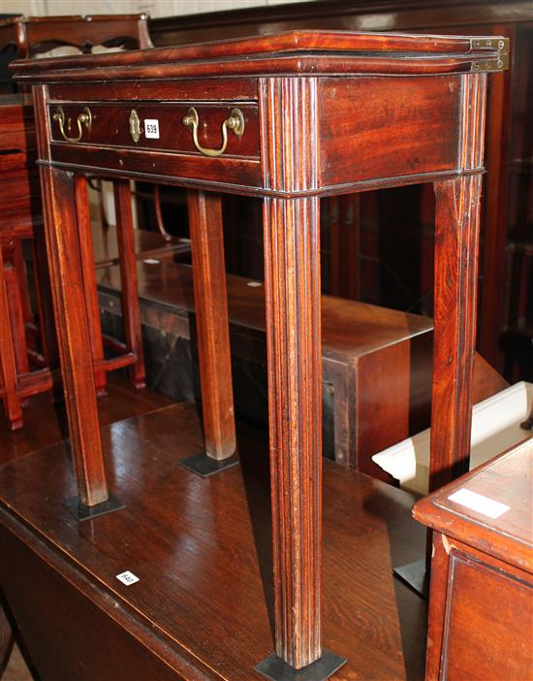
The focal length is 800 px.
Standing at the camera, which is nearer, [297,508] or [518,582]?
[518,582]

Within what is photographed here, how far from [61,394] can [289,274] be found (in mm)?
1530

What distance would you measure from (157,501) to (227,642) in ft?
1.62

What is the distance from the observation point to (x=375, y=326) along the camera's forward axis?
2.00 m

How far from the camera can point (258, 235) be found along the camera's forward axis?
3717mm

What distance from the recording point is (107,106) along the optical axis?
1.31 meters

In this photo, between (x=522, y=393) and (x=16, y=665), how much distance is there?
5.04 feet

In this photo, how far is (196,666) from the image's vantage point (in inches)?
49.9

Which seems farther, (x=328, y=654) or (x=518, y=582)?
(x=328, y=654)

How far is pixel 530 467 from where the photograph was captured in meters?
1.00

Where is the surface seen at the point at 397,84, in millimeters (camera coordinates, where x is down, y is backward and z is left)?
(-337, -1060, -173)

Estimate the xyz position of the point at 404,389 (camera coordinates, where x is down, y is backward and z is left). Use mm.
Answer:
(118, -1935, -333)

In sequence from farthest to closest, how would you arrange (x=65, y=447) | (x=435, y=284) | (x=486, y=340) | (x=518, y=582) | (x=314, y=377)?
(x=486, y=340) > (x=65, y=447) > (x=435, y=284) > (x=314, y=377) > (x=518, y=582)

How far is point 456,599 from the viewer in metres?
0.92

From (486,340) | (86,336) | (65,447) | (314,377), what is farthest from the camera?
(486,340)

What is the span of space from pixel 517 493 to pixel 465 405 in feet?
1.24

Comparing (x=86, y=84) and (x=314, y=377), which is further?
(x=86, y=84)

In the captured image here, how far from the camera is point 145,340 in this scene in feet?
7.99

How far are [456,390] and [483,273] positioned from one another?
1552 millimetres

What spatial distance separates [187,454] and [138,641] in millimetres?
624

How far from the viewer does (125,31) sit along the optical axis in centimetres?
274

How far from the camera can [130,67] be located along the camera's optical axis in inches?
47.0

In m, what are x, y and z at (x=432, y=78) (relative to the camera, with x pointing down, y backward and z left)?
(-0.36, -1.11, -0.23)
